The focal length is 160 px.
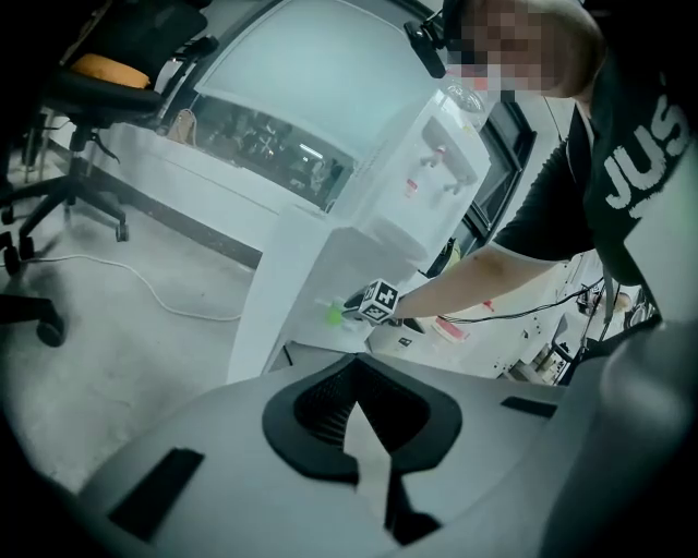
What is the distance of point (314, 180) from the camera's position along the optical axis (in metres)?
0.934

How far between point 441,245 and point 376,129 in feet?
3.137

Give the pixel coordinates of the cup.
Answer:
[333,315]

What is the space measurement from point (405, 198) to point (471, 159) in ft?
0.825

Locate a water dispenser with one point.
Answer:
[436, 176]

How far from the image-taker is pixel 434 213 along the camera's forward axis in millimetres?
422

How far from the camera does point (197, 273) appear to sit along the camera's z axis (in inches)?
19.10

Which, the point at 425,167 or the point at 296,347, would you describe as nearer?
the point at 425,167

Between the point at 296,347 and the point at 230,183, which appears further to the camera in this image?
the point at 230,183

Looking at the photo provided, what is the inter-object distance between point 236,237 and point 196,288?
0.974 feet

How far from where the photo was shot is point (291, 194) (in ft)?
2.122

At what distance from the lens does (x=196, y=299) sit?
0.405 meters

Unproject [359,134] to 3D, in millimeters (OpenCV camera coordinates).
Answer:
(59, -909, 851)

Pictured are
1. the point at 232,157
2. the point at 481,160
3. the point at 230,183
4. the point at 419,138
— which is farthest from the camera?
the point at 232,157

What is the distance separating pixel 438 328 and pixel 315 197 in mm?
1121

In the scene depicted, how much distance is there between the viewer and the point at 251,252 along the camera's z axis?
68.0cm

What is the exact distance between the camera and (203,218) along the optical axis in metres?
0.572

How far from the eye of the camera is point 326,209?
1006 millimetres

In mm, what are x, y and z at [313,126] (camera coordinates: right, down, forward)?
(-218, -908, 774)
